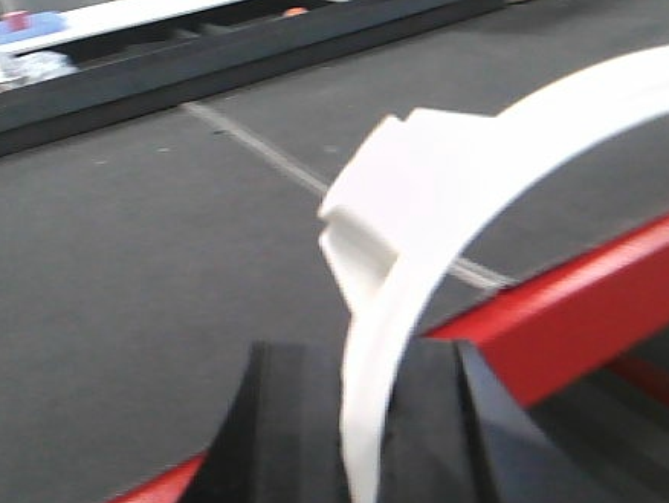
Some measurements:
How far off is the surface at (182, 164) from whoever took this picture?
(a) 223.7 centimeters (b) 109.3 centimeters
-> b
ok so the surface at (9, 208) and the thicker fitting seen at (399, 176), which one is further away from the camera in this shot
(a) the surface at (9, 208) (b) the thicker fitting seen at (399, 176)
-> a
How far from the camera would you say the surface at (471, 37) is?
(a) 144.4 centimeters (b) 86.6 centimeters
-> a
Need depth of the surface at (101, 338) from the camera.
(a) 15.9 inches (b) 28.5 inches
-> b
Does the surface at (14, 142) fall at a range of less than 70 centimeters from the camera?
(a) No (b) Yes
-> a
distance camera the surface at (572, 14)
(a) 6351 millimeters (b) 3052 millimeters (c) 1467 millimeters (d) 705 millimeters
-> c
